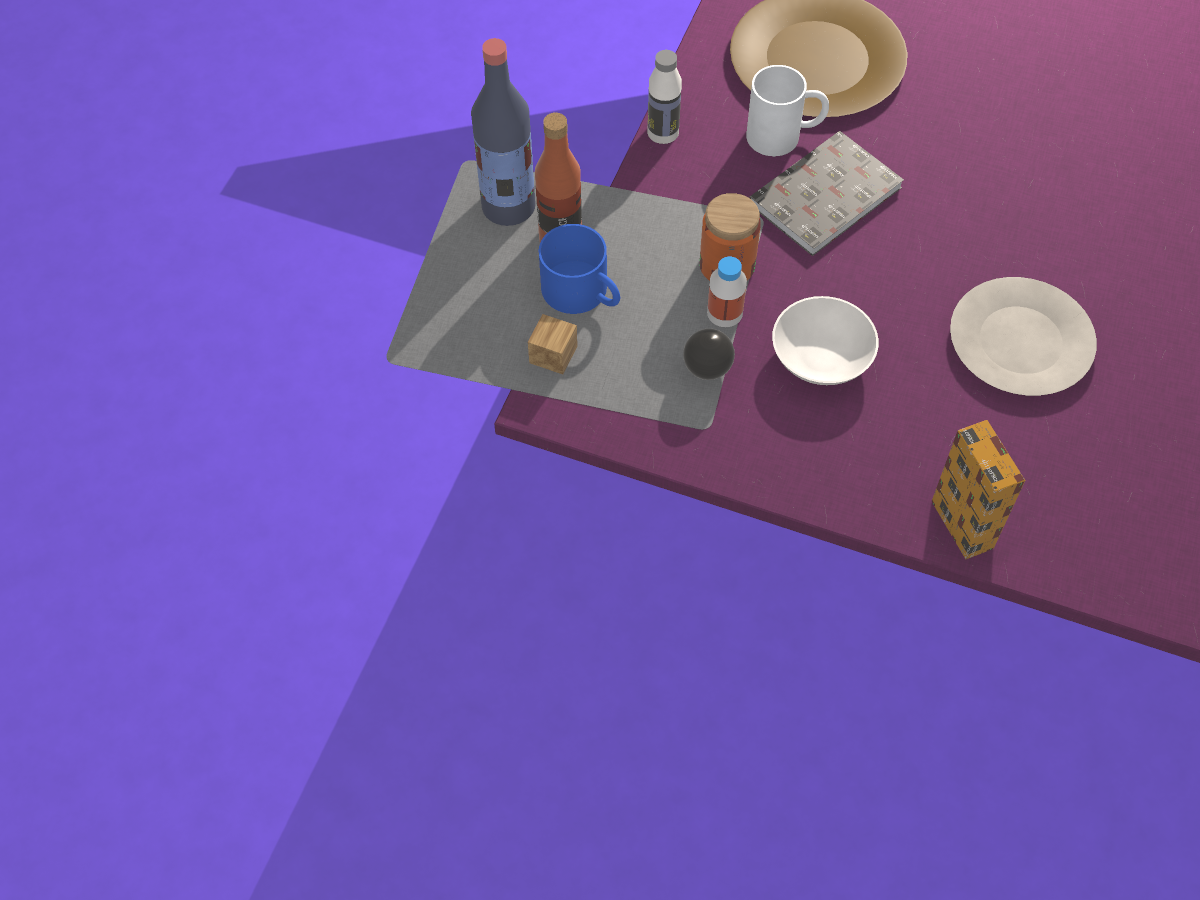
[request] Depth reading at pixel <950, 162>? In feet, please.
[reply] Around 7.2 feet
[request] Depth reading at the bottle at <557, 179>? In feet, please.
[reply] Around 6.5 feet
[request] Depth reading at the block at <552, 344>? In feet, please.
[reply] Around 6.5 feet
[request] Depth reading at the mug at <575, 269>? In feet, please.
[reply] Around 6.9 feet
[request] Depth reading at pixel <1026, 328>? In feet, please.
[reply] Around 6.7 feet
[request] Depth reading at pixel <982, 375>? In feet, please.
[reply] Around 6.5 feet
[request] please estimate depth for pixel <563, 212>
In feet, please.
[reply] Around 6.7 feet
